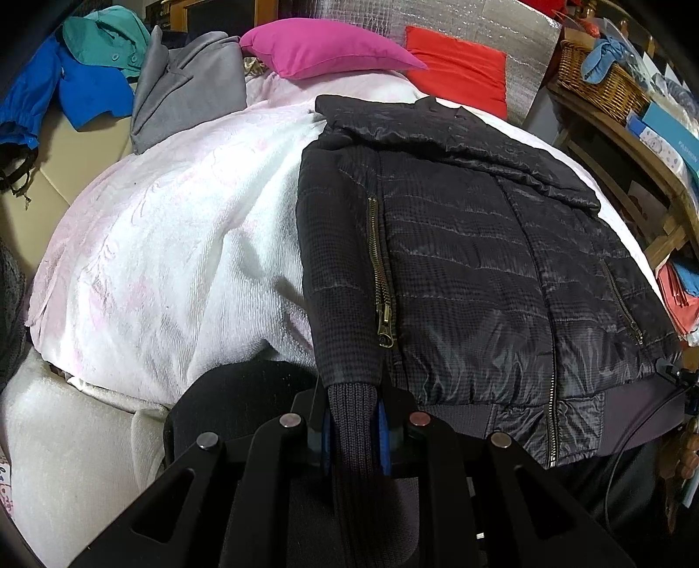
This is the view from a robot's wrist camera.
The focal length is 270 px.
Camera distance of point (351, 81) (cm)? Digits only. 47.9
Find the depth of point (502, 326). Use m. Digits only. 0.171
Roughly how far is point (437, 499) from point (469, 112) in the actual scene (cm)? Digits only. 71.0
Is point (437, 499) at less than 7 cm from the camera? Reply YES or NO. YES.
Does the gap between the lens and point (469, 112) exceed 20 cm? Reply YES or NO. YES.
